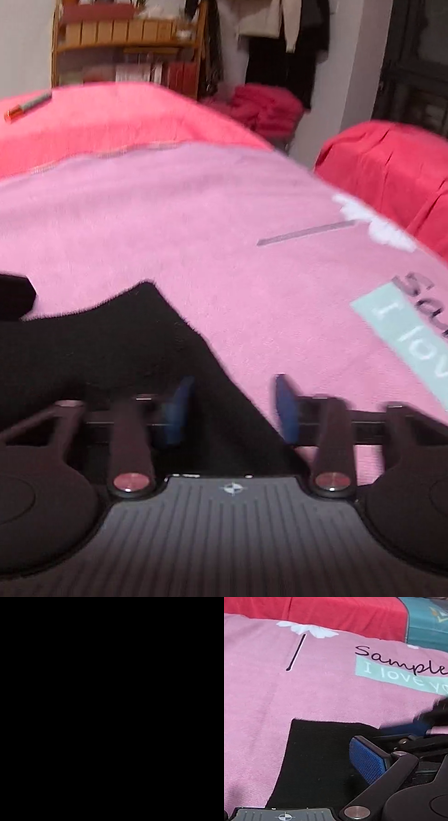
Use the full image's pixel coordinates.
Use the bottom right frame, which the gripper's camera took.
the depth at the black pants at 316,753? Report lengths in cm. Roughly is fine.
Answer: 23
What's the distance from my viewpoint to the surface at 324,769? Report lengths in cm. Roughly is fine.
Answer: 22
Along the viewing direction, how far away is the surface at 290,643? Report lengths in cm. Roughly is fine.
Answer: 37
